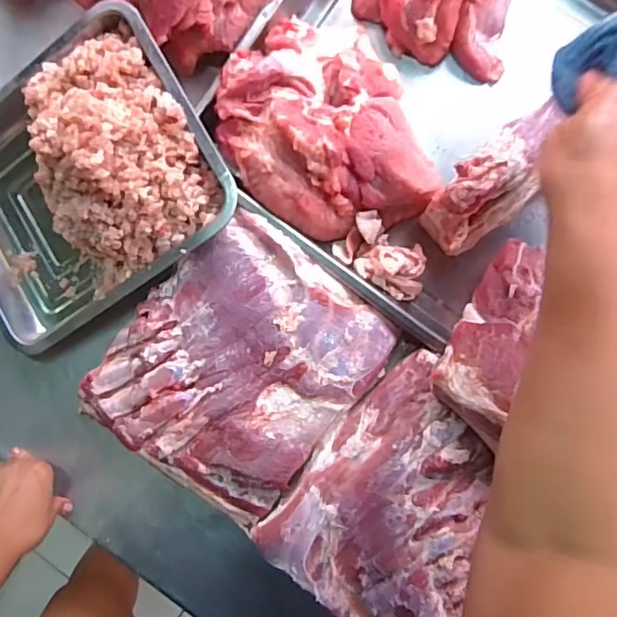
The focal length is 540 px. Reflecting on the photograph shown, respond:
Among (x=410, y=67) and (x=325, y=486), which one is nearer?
(x=325, y=486)

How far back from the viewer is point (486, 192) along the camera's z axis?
0.55 meters

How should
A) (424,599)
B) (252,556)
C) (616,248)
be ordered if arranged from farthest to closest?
(252,556) → (424,599) → (616,248)

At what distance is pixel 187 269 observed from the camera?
0.56 meters

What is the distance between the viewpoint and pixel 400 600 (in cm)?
50.8

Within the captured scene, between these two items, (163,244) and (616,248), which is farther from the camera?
(163,244)

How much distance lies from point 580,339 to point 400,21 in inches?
14.95

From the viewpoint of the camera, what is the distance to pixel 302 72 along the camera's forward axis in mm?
568

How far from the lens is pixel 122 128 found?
499 mm

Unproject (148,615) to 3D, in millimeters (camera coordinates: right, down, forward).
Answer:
(-389, 745, 1221)

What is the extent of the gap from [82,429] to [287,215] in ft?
1.10

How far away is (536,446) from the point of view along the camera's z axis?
1.194 ft

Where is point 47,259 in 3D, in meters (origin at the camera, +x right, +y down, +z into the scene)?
(-0.300, -0.055, 0.595)

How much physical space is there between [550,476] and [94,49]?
1.781 ft

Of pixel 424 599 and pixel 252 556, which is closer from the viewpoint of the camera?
pixel 424 599

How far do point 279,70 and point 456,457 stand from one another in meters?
0.41

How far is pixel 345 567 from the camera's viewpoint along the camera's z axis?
519 millimetres

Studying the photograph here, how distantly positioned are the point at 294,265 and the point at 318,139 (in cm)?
11.9

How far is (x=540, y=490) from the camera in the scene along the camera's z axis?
0.35 m

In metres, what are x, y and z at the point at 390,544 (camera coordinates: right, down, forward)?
(0.076, 0.225, 0.512)

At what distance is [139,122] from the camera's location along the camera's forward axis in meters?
0.51

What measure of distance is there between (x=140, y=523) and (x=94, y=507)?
0.189ft

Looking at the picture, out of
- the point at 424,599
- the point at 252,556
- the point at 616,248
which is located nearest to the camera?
the point at 616,248
